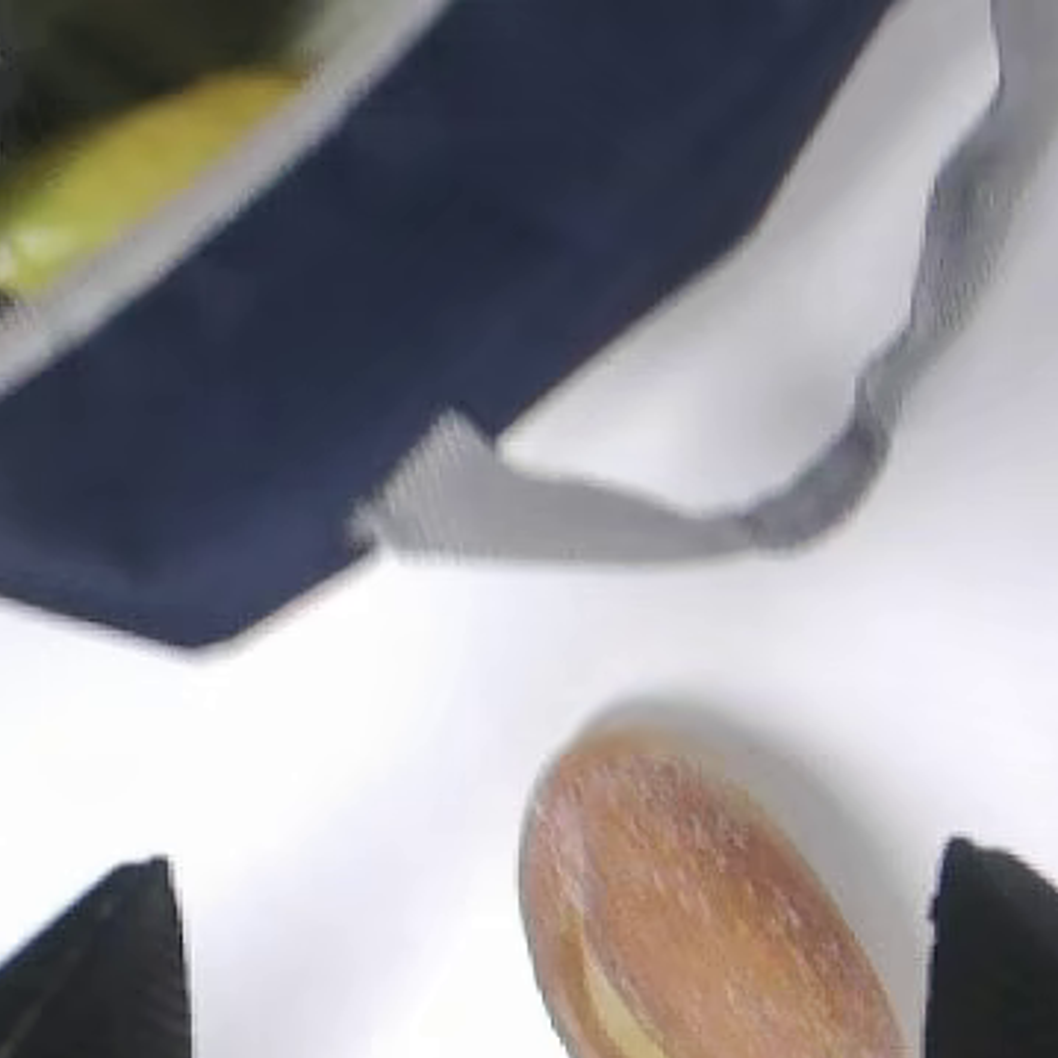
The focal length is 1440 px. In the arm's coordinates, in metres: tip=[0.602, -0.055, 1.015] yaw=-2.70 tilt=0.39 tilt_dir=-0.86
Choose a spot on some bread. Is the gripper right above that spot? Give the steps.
Bread: pixel (714, 968)
Spot straight below the gripper: (636, 709)
Offset right in the picture ≈ 0.018 m
Offset up in the picture ≈ -0.046 m
Picture right, in the arm's axes = (cos(yaw), sin(yaw)) = (cos(-2.70), sin(-2.70)) = (-0.904, -0.427)
Picture up, in the arm's axes = (-sin(yaw), cos(yaw)) = (0.427, -0.904)
Move = offset right × picture right + offset up × picture up = 0.018 × (-0.904, -0.427) + (-0.046) × (0.427, -0.904) = (-0.036, 0.034) m
Goal = tip + move = (0.602, -0.055) + (-0.036, 0.034) = (0.566, -0.021) m
Length of the move = √((-0.036)² + 0.034²) = 0.050 m
Lined up (within 0.02 m)? 0.050 ≥ 0.02, so no
